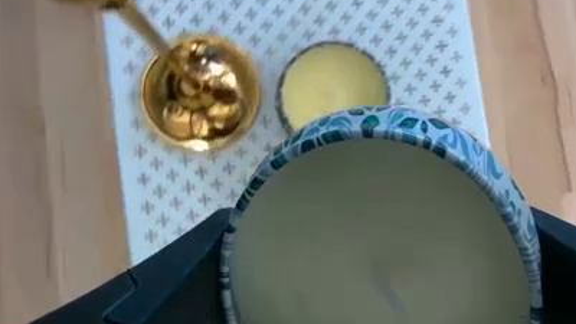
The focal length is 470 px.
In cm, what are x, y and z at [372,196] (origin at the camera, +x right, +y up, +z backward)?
(1.5, -0.6, -8.4)

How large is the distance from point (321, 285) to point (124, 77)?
226mm

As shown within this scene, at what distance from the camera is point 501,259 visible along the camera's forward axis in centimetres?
8.0

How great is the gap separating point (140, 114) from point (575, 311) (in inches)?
9.77

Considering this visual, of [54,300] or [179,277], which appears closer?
[179,277]

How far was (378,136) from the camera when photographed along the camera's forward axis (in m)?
0.077

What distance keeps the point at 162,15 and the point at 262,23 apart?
0.191 ft

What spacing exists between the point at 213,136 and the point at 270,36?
2.68 inches

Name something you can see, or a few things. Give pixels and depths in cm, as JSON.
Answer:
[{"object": "small yellow candle", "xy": [333, 87], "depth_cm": 24.7}, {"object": "blue-patterned candle tin", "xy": [380, 275], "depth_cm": 8.8}]

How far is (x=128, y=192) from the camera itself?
277mm

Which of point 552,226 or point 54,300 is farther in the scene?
point 54,300

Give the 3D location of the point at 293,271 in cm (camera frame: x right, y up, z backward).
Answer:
(0.1, -2.1, -9.0)

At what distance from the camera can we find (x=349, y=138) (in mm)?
79

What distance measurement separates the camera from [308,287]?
0.091 m

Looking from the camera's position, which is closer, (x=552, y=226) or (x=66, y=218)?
(x=552, y=226)

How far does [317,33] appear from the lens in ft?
0.919

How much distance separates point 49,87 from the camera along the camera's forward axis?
41.8 centimetres

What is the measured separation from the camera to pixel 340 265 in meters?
0.089
